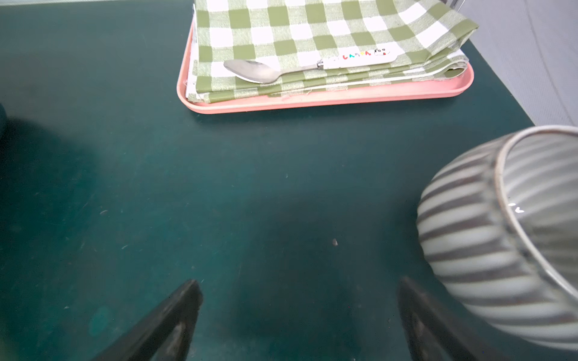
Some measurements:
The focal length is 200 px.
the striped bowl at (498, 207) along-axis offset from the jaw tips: 15 mm
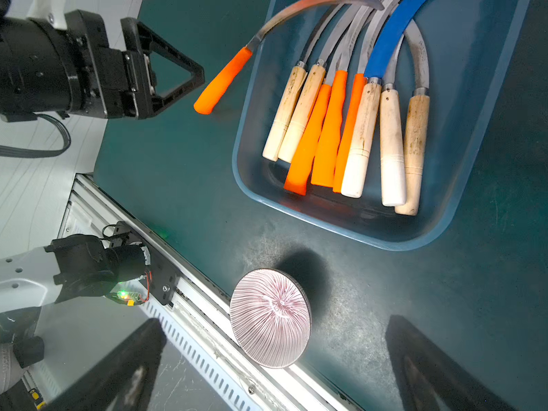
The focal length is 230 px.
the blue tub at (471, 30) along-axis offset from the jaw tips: 253 mm
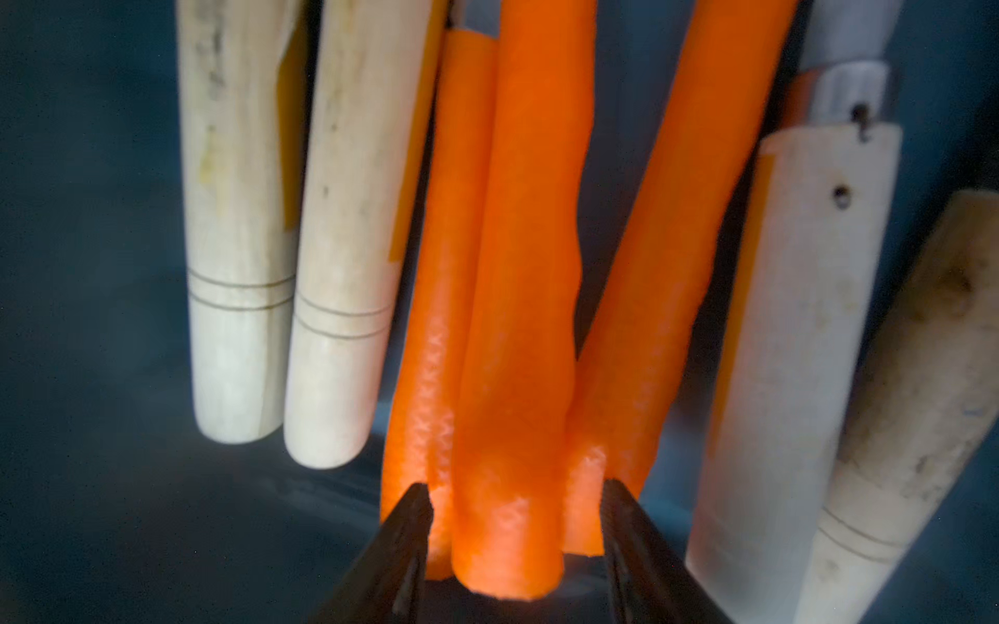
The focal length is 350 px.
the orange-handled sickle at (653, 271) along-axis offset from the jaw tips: 9 mm
